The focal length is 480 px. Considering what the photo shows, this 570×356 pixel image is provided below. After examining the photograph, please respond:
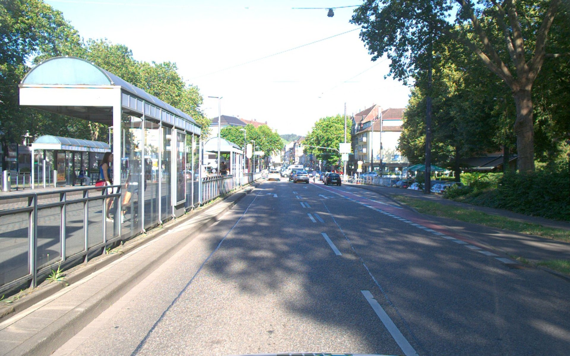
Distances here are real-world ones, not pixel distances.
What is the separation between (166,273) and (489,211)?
1398 centimetres

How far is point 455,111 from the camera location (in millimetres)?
44638

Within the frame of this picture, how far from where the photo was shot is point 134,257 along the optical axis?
752 cm

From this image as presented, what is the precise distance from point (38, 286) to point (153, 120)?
235 inches

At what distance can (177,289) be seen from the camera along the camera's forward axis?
6.22 meters

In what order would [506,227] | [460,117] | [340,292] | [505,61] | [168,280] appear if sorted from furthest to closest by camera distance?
[460,117] > [505,61] > [506,227] > [168,280] > [340,292]

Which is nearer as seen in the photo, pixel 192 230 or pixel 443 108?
pixel 192 230

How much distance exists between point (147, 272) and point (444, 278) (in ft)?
14.2

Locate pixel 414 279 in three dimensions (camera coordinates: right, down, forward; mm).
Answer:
(1840, 1465, 7072)

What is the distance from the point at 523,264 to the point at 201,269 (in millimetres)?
5608

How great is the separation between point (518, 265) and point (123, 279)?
642 cm

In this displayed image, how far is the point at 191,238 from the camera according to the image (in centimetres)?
1037

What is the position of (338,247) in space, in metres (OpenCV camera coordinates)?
(1.00, 1.41, 9.77)

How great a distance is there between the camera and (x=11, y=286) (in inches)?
180

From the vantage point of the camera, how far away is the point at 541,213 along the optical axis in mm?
17172

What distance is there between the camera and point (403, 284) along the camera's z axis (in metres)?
6.61

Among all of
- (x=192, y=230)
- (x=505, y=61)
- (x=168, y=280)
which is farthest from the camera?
(x=505, y=61)

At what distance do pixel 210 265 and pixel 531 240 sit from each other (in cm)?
759

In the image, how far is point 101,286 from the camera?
5.68 meters

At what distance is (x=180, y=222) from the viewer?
11925 mm

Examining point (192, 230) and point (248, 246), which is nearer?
point (248, 246)

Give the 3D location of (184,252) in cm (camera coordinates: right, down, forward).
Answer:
(-194, 136, 881)

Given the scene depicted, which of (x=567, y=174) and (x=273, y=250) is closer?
(x=273, y=250)
